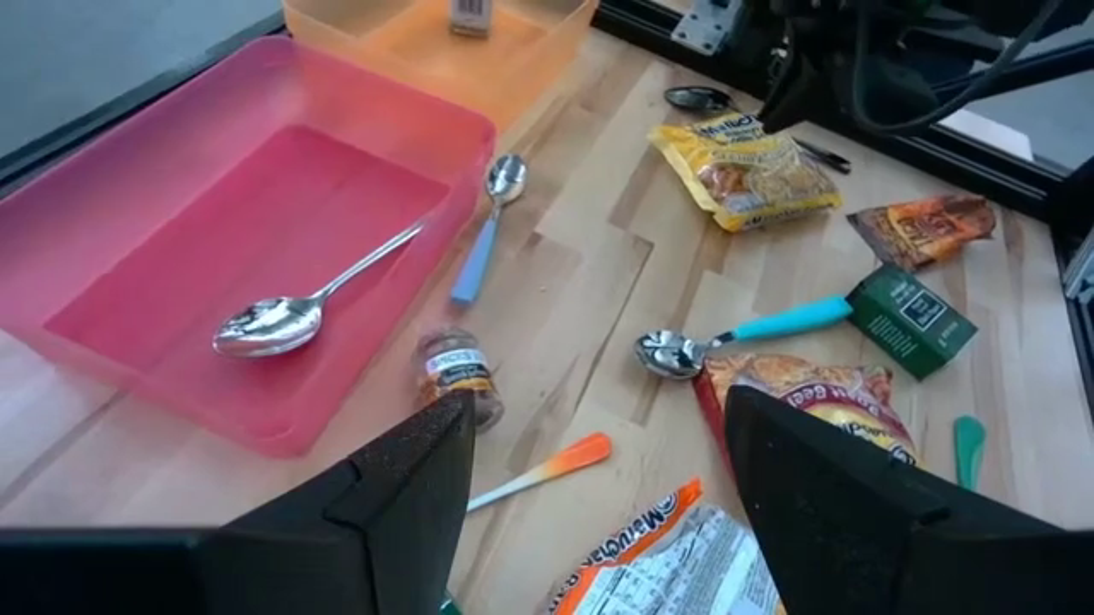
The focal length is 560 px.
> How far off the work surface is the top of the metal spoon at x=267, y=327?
1.1 in
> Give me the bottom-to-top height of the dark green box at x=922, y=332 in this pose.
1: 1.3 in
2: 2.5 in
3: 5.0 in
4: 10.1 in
1
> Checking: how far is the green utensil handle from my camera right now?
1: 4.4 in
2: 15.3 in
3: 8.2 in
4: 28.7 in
2
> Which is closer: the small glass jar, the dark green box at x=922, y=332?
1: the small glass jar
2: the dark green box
1
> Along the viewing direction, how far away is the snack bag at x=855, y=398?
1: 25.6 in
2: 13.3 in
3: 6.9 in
2
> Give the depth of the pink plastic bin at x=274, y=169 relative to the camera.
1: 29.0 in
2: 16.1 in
2
